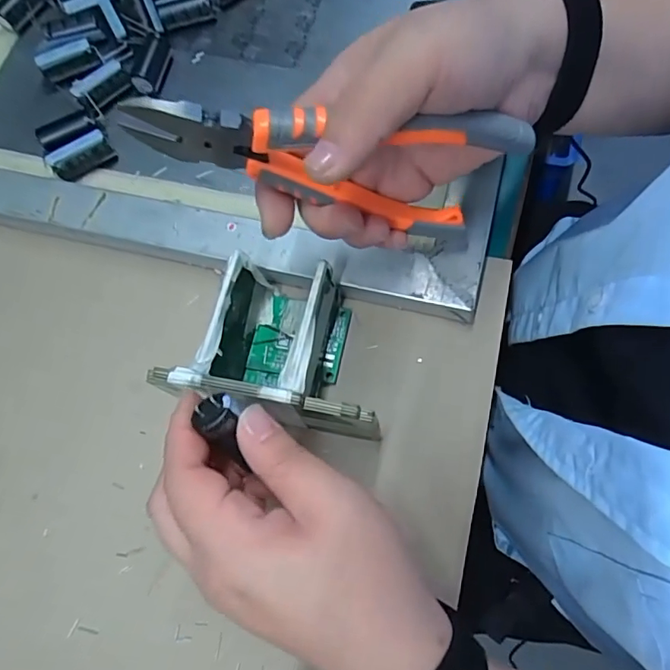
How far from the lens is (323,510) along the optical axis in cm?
19.0

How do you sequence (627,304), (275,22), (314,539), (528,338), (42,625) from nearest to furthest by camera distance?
1. (314,539)
2. (627,304)
3. (42,625)
4. (528,338)
5. (275,22)

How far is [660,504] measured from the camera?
0.516 feet

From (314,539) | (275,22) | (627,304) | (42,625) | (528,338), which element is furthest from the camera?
(275,22)

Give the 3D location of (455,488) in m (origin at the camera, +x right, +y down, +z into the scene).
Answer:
(0.064, 0.080, 0.257)

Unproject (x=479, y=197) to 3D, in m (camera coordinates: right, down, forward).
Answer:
(0.086, -0.080, 0.289)

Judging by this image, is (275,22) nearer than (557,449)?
No

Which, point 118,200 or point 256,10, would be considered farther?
point 256,10

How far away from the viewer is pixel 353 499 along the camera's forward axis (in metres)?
0.195

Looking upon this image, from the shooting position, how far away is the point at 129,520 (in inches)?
11.29

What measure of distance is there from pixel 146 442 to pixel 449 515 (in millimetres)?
170

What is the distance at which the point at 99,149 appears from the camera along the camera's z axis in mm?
350

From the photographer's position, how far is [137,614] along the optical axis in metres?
0.271

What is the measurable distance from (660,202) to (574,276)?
66 millimetres

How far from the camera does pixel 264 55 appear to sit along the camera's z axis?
1.232 feet

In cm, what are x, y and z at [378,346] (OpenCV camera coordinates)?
(2.8, 0.7, 29.6)

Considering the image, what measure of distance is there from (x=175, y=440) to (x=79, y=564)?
127 millimetres

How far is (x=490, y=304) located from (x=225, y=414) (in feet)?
0.538

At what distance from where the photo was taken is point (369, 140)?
0.178 m

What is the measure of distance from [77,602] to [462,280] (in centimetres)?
26.1

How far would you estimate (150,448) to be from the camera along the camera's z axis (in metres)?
0.298

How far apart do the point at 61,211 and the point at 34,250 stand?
4.5 cm

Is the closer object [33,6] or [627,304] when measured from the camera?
[627,304]
